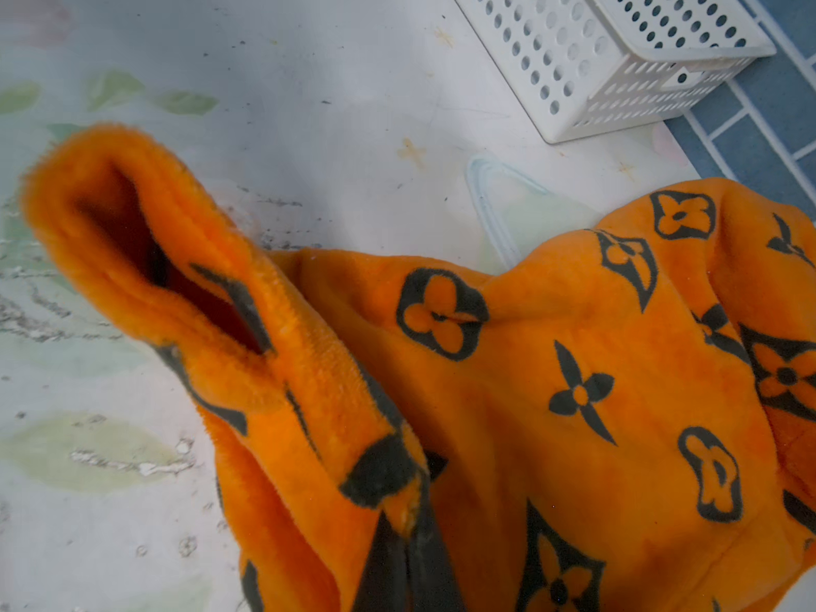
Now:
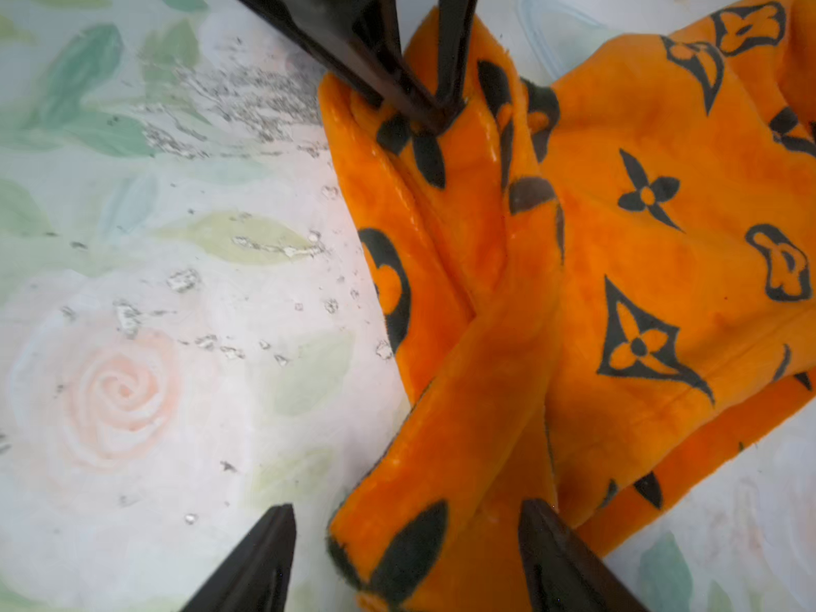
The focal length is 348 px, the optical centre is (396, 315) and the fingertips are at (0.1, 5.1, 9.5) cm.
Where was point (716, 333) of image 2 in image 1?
[644, 566]
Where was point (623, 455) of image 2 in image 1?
out of view
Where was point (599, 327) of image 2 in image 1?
[516, 568]
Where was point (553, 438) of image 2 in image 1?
out of view
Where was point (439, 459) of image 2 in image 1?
out of view
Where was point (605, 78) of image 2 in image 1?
[538, 287]
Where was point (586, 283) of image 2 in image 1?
[505, 511]
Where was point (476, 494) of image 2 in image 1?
out of view
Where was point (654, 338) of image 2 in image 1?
[577, 577]
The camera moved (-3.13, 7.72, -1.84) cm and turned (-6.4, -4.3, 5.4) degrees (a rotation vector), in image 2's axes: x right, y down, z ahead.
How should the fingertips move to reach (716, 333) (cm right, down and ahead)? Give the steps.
In image 1: (644, 566)
Lens distortion: small
Without the rotation = (644, 566) rotated by (6.4, 4.3, -5.4) degrees = (688, 499)
Parallax in y = 499 - 333 = 166 px
Pixels from centre = 499 - 315 = 184 px
Depth = (focal length × move down - pixels from centre × move ahead) / parallax = (348 × 7.72 - 184 × (-1.84)) / 166 = (2686.56 - (-338.56)) / 166 = 3025.12 / 166 = 18.2 cm
Right of the camera = (x - centre x) × depth / focal length = (716 - 396) × 18.2 / 348 = 16.7 cm
Down from the camera = (y - centre y) × depth / focal length = (333 - 315) × 18.2 / 348 = 0.9 cm
Offset = (right, down, depth) - fingertips = (16.7, 0.9, 18.2) - (0.1, 5.1, 9.5) = (16.6, -4.2, 8.7) cm
Would the fingertips close on that exact spot? no
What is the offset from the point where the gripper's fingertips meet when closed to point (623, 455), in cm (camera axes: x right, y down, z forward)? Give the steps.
In image 1: out of view, so can't triangulate
Depth by eye ≈ 14.3 cm
Right of the camera ≈ 9.3 cm
Down from the camera ≈ 5.3 cm
Offset = (right, down, depth) - fingertips = (9.3, 5.3, 14.3) - (0.1, 5.1, 9.5) = (9.2, 0.2, 4.8) cm
Would the fingertips close on that exact spot? no
